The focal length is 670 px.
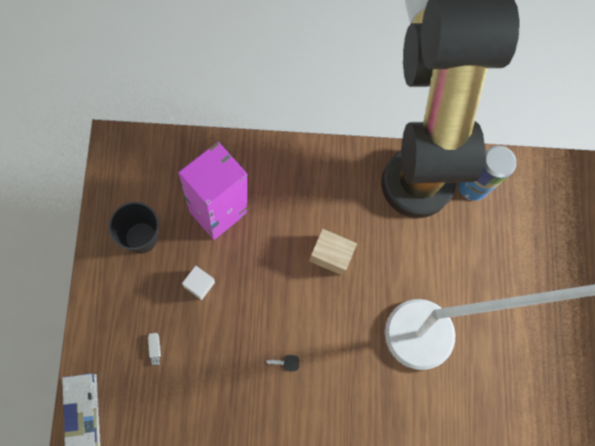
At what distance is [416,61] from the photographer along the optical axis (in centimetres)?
98.9

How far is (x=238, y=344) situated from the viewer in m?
1.099

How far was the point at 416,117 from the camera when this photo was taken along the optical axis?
2.133m

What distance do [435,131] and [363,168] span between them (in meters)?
0.231

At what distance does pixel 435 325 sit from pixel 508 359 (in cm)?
13.6

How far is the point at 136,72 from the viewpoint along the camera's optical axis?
6.893 feet

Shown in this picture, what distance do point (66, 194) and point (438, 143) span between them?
133.3 centimetres

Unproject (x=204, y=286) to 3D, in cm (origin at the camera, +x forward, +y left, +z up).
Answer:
(108.3, 15.1, -10.2)

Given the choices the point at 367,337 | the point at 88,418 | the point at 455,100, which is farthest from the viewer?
the point at 367,337

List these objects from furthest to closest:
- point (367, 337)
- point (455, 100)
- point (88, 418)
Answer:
1. point (367, 337)
2. point (88, 418)
3. point (455, 100)

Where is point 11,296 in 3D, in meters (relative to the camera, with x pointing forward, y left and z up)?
(1.890, 0.820, -0.209)

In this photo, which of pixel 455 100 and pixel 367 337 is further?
pixel 367 337

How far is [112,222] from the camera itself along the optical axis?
105.9 centimetres

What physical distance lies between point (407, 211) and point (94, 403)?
0.597 m

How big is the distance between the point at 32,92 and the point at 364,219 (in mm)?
1352

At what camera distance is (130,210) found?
108.2cm

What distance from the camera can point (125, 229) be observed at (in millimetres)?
1116

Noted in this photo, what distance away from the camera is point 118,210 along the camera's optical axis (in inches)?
41.68

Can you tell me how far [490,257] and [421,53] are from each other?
1.316 feet

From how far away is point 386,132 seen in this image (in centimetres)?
211.1

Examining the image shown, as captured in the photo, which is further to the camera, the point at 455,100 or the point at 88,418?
the point at 88,418

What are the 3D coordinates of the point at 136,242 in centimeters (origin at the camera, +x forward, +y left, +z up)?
(112.6, 27.1, -3.2)
